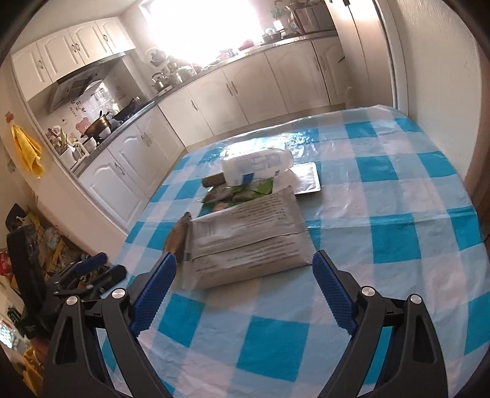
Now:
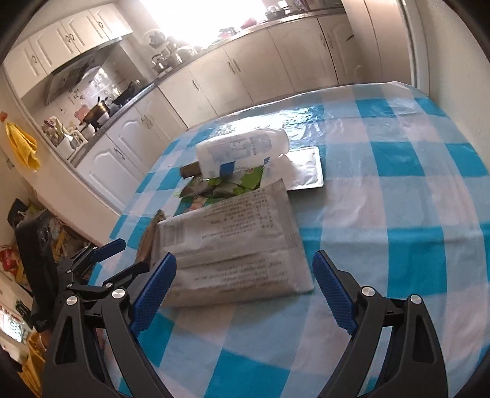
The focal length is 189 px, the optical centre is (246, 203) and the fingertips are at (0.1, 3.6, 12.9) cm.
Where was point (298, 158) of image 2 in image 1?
[300, 171]
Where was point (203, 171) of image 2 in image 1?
[227, 181]
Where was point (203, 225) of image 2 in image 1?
[232, 220]
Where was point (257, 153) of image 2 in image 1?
[270, 167]
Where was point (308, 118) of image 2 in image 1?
[306, 140]
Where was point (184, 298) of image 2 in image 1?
[218, 277]
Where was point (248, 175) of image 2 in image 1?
[262, 184]
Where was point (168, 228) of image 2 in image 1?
[201, 224]
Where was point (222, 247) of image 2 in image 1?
[249, 234]
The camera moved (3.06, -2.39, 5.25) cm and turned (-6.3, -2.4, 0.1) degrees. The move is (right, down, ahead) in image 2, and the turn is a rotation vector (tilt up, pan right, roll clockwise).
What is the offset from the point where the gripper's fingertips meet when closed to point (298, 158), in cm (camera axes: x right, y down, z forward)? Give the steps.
In image 1: (300, 171)
Lens distortion: small
With the camera's turn undone = (300, 171) rotated by (6.3, 2.4, -0.1) degrees = (310, 148)
Disparity in x = 310 - 298 = 12 px
Pixels from centre = 310 - 246 = 64 px
Depth = (focal length * move right - pixels from centre * move ahead) / disparity = (189 * 3.06 - 64 * 5.25) / 12 = (578.34 - 336) / 12 = 242.34 / 12 = 20.2 cm
Right of the camera ≈ 5.8 cm
Down from the camera ≈ -5.0 cm
Offset = (right, down, depth) - fingertips = (5.8, -5.0, 20.2) - (0.1, 3.6, 12.9) = (5.7, -8.6, 7.3) cm
Between the fingers? no
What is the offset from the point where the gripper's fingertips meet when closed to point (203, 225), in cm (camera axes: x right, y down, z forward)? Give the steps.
In image 1: (232, 220)
Lens distortion: small
With the camera's turn undone = (232, 220) rotated by (6.3, 2.4, -0.1) degrees = (240, 199)
Disparity in x = 240 - 203 = 37 px
Pixels from centre = 240 - 246 = -6 px
Depth = (focal length * move right - pixels from centre * move ahead) / disparity = (189 * 3.06 - (-6) * 5.25) / 37 = (578.34 - (-31.5)) / 37 = 609.84 / 37 = 16.5 cm
Right of the camera = (x - centre x) * depth / focal length = (203 - 246) * 16.5 / 189 = -3.8 cm
Down from the camera = (y - centre y) * depth / focal length = (225 - 203) * 16.5 / 189 = 1.9 cm
Offset = (right, down, depth) - fingertips = (-3.8, 1.9, 16.5) - (0.1, 3.6, 12.9) = (-3.9, -1.7, 3.6) cm
Between the fingers? no
